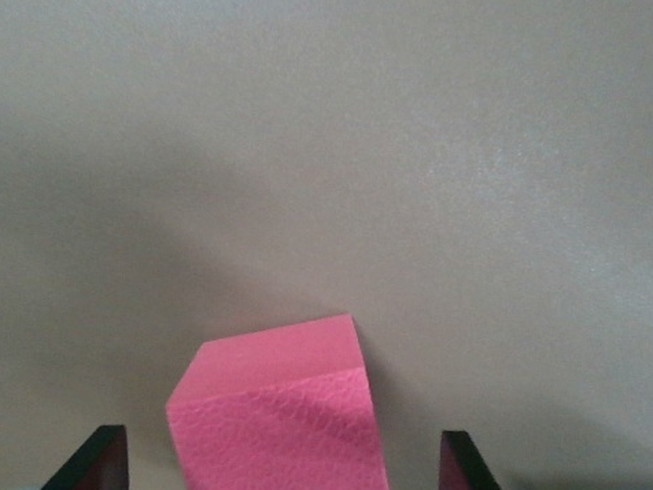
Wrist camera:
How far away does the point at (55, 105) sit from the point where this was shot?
0.192 meters.
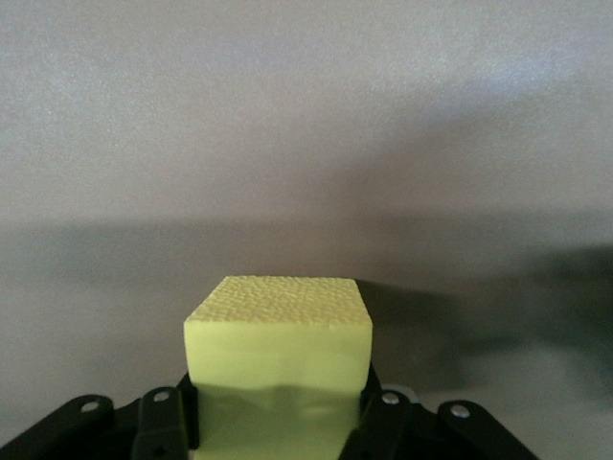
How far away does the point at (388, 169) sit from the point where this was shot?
0.162 meters.
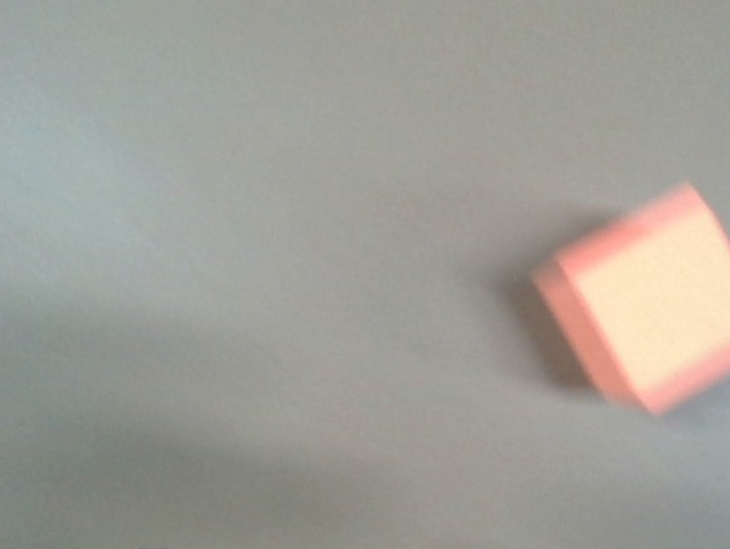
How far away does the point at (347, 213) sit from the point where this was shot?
0.329 meters.
